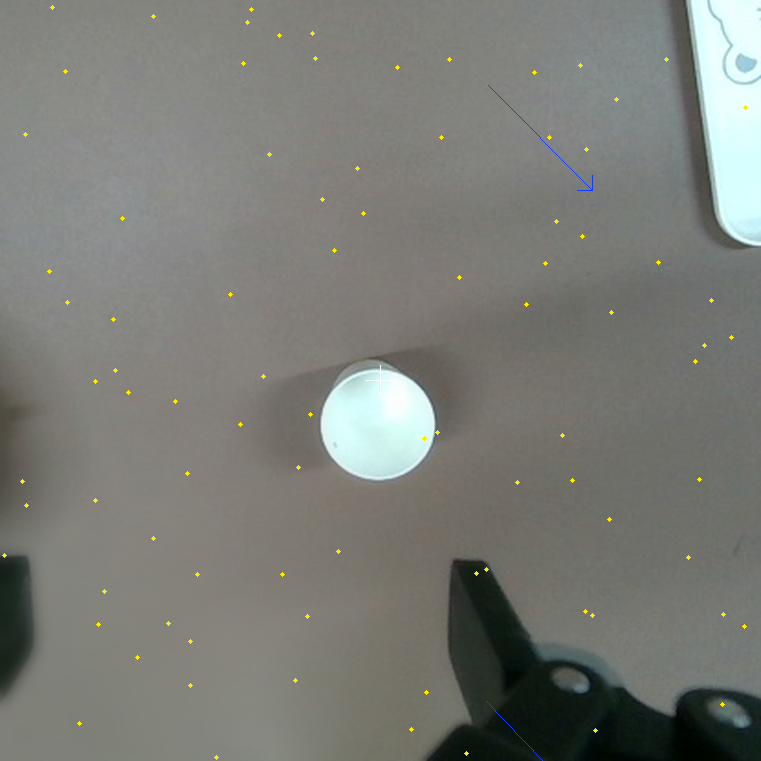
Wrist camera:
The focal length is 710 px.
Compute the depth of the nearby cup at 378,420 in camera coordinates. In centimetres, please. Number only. 48.8
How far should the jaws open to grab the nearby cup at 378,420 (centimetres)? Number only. 7.7
